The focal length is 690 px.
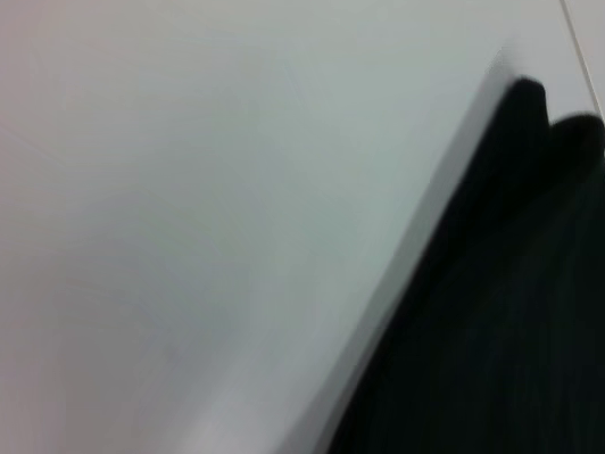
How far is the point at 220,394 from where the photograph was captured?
0.171 meters

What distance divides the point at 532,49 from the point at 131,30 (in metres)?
0.206

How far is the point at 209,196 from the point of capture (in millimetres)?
168

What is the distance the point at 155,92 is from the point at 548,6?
224mm

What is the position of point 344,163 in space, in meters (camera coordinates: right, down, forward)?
(0.012, -0.019, 0.207)

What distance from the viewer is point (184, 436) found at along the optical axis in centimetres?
16.3

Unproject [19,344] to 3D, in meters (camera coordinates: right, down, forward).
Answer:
(-0.055, 0.023, 0.133)

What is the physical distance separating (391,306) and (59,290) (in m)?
0.117

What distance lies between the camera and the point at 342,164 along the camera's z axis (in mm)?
207

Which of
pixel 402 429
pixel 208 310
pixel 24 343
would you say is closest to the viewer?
pixel 24 343

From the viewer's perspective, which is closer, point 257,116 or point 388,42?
point 257,116

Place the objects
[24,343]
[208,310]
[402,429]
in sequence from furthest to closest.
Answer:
[402,429], [208,310], [24,343]

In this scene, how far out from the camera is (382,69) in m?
0.222

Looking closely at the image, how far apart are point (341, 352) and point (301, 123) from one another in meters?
0.068

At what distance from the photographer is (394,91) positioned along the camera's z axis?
0.227 meters

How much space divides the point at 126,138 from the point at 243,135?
0.115 ft

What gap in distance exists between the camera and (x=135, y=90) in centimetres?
15.3

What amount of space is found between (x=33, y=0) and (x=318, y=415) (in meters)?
0.130

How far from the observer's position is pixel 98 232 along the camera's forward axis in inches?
5.74

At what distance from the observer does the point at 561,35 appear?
32.6cm

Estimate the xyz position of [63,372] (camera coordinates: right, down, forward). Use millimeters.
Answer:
(-49, 30, 140)

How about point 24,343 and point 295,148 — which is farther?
point 295,148

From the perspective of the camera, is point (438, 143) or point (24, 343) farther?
point (438, 143)
